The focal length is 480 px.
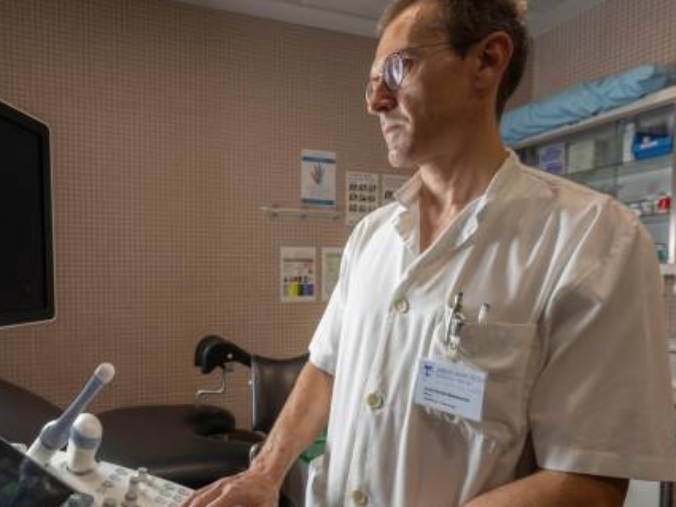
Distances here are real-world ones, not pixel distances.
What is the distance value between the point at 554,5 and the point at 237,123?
1736 mm

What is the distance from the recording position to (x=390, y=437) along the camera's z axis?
92cm

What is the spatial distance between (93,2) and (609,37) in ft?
8.09

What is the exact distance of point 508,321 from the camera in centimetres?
88

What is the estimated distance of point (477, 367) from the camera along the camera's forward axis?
0.85 metres

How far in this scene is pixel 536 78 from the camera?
3.03 metres

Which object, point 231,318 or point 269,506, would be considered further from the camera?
point 231,318

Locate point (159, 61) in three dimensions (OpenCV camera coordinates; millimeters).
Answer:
(-855, -917, 2147)

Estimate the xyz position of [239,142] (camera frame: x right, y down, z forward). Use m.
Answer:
(-0.51, -0.56, 2.38)

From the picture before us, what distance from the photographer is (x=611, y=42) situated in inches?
102

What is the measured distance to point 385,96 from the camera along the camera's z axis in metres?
0.99

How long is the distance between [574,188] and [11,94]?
2060 millimetres

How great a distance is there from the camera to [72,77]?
1.94 meters

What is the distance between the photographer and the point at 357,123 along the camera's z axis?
8.90ft

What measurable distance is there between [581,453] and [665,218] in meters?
1.75

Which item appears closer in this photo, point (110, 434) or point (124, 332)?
point (110, 434)

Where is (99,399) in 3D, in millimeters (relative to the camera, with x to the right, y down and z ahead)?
(-1103, 675, 2067)

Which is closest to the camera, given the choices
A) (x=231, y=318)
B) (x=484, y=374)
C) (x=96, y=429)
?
(x=96, y=429)

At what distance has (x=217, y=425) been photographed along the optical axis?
1890 mm

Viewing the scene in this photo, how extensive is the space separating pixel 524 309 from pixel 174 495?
630 millimetres

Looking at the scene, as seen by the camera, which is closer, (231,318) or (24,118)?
(24,118)

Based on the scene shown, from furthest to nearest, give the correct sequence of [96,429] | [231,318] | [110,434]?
[231,318] → [110,434] → [96,429]

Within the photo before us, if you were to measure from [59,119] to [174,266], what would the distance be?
2.74 feet
